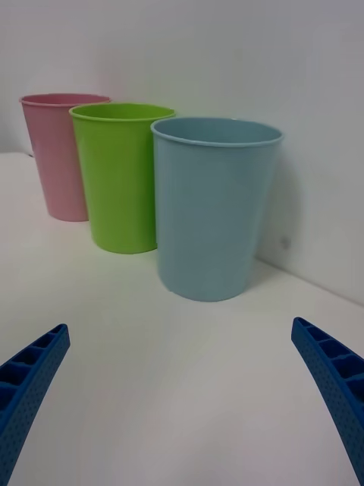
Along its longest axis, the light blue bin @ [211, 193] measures 10.4 in.
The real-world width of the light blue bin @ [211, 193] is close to 5.4 in.
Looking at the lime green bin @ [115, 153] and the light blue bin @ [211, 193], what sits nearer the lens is the light blue bin.
